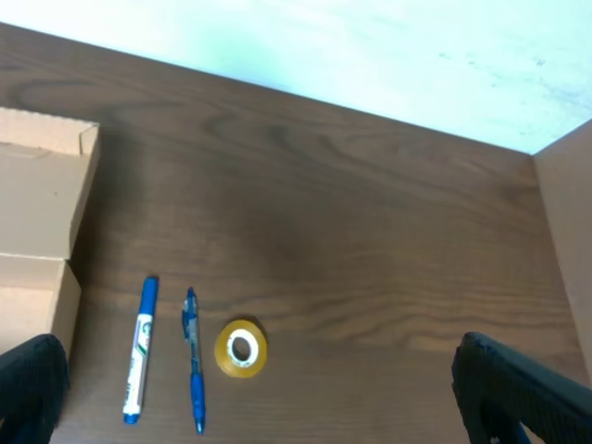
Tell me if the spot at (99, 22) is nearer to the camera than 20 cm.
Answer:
Nope.
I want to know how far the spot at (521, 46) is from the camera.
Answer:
~52.8 cm.
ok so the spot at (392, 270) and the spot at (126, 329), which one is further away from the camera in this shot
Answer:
The spot at (392, 270).
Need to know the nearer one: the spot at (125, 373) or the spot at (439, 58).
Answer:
The spot at (125, 373).
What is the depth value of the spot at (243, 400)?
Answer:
~41.2 cm.
